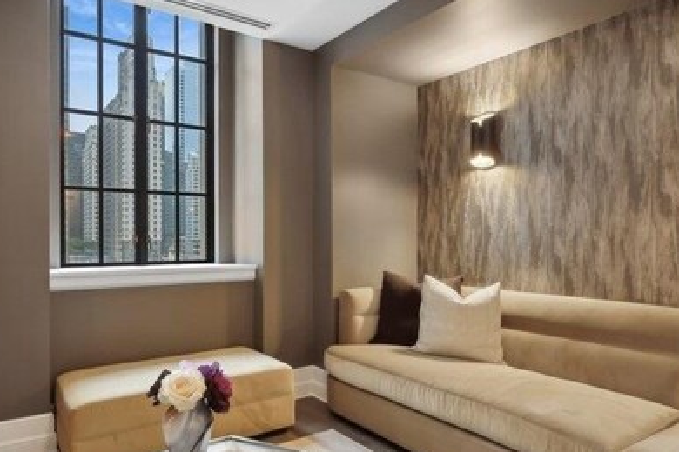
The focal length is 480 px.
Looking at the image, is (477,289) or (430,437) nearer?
(430,437)

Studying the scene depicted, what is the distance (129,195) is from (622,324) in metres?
3.11

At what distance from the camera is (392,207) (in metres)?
3.95

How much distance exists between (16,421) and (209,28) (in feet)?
9.95

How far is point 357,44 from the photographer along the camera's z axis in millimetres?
3419

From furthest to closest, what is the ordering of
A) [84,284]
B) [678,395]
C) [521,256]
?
[521,256], [84,284], [678,395]

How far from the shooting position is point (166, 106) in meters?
3.55

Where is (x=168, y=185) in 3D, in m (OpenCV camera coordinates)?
(-1.28, -0.30, 3.52)

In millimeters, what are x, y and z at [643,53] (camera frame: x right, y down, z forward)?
(1608, -912, 2769)

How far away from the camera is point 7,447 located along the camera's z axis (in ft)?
7.97

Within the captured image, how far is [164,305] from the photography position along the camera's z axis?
10.6 feet

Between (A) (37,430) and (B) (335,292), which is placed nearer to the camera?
(A) (37,430)

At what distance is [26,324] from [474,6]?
303 cm

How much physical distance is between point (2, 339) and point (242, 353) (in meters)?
1.40

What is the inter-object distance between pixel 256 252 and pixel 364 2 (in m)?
1.82

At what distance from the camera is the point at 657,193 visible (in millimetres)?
2685

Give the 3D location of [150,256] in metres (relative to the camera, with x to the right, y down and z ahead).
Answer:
(-1.38, 0.23, 3.41)

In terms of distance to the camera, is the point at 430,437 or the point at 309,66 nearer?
the point at 430,437

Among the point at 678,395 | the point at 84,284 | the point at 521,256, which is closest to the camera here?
the point at 678,395

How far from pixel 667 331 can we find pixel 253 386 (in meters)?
2.16

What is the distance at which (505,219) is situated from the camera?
3420 mm

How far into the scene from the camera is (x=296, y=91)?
3755mm

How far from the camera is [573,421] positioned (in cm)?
198
